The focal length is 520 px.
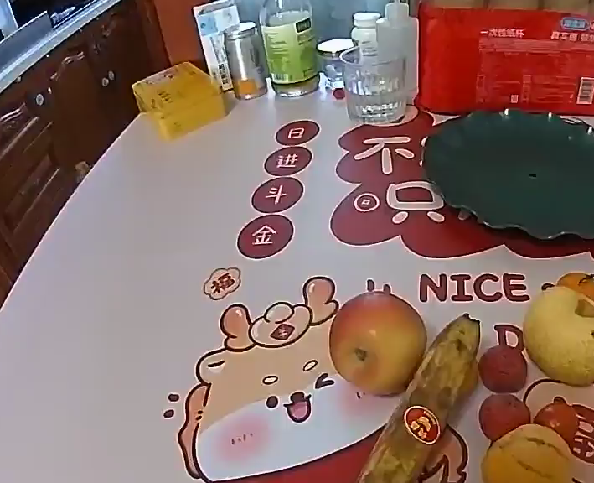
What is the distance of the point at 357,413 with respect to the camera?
34.2cm

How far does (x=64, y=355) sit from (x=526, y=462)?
40.1 cm

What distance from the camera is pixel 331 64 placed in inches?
28.18

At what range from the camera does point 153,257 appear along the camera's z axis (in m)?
0.519

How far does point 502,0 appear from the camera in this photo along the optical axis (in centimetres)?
53.1

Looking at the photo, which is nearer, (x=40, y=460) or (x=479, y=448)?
(x=479, y=448)

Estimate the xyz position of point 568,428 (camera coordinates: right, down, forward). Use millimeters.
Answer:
(174, 117, 282)

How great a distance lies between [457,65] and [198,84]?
368mm

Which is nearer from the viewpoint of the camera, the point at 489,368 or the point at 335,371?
the point at 489,368

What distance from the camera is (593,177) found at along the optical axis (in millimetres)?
486

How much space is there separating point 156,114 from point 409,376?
53.3 centimetres

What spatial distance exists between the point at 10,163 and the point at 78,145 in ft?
1.189

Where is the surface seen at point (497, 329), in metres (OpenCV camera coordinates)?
(0.154, 0.066, 0.373)

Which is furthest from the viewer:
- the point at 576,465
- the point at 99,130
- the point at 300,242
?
the point at 99,130

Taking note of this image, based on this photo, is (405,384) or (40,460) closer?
(405,384)

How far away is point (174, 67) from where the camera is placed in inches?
32.21

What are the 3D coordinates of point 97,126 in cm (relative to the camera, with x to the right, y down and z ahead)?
(-76.6, -46.3, 184.4)

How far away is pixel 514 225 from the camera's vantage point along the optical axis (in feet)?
1.387

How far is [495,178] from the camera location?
1.667 ft

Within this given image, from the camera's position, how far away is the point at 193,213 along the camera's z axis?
22.12 inches

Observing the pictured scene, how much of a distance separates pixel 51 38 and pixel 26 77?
19.9 centimetres

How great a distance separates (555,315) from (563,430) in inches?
3.04

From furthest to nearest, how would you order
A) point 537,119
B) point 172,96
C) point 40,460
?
point 172,96 > point 537,119 > point 40,460
